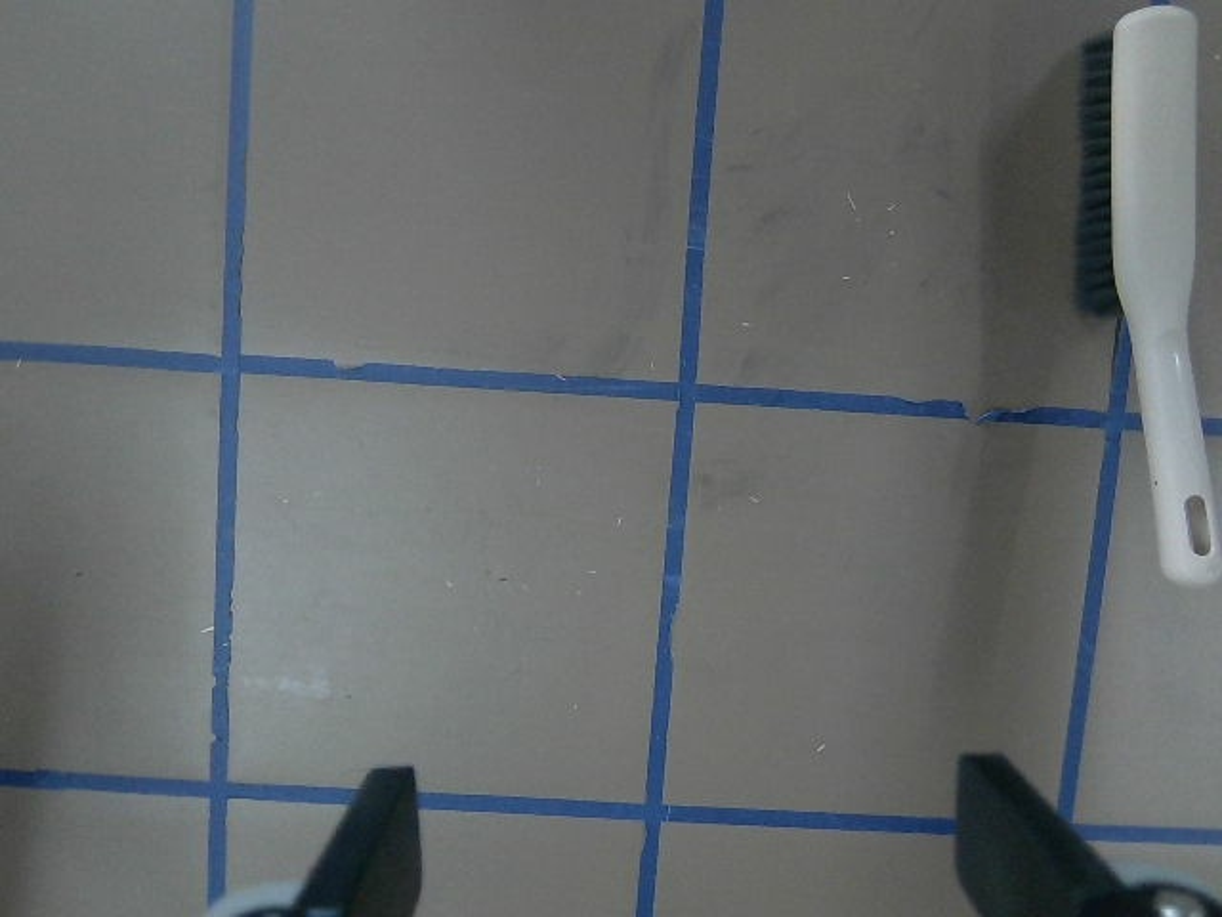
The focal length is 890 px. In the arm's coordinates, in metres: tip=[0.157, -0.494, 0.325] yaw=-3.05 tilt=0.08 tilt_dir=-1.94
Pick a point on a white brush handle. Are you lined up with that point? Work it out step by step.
White brush handle: at (1156, 37)
Spot straight below the gripper: (622, 546)
Error right in the picture ≈ 0.253 m
Error up in the picture ≈ 0.243 m
Picture right, in the arm's axes = (cos(yaw), sin(yaw)) = (cos(-3.05), sin(-3.05)) = (-0.996, -0.091)
Picture up, in the arm's axes = (-sin(yaw), cos(yaw)) = (0.091, -0.996)
Move = error right · picture right + error up · picture up = 0.253 · (-0.996, -0.091) + 0.243 · (0.091, -0.996) = (-0.230, -0.265) m
Goal = tip + move = (0.157, -0.494) + (-0.230, -0.265) = (-0.073, -0.759) m
Distance to move = √((-0.230)² + (-0.265)²) = 0.351 m
Lined up (within 0.02 m)? 0.351 ≥ 0.02, so no
